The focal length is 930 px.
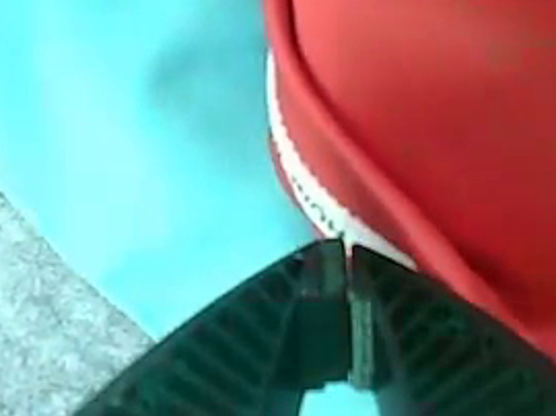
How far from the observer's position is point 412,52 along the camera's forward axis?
0.352 feet

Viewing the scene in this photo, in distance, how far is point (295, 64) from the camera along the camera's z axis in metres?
0.12

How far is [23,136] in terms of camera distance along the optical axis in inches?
6.32

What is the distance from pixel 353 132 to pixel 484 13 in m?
0.02

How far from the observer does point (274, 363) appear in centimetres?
10.7

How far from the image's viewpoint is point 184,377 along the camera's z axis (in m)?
0.10

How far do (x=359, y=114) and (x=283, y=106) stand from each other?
0.01 m

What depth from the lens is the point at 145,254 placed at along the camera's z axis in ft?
0.54

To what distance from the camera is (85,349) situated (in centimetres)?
22.0

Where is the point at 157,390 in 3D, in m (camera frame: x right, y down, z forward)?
(-0.012, 0.019, 0.102)

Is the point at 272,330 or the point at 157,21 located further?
the point at 157,21

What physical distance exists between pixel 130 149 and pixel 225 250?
23mm

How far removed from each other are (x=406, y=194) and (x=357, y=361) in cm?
2.2

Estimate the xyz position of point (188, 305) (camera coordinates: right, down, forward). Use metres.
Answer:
(-0.015, 0.017, 0.168)

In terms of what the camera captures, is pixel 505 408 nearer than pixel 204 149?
Yes

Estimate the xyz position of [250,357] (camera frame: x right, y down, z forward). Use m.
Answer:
(-0.003, 0.016, 0.106)

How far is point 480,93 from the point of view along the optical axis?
107 millimetres

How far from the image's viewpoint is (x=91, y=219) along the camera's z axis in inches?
6.45

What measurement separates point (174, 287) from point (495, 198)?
7.1 cm

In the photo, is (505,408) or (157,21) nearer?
(505,408)
